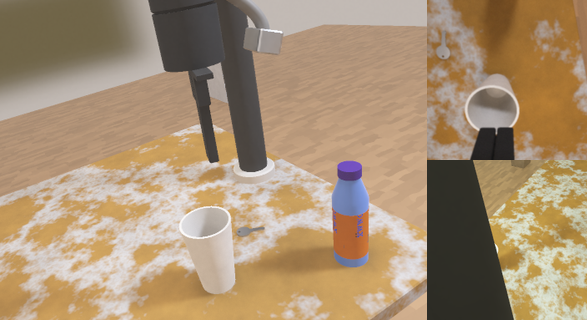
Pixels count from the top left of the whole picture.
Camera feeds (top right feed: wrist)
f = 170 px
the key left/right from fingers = Left 10.5 centimetres.
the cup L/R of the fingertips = Left.
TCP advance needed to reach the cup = 17.2 centimetres.
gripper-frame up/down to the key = Up 4.8 centimetres.
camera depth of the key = 29.7 centimetres.
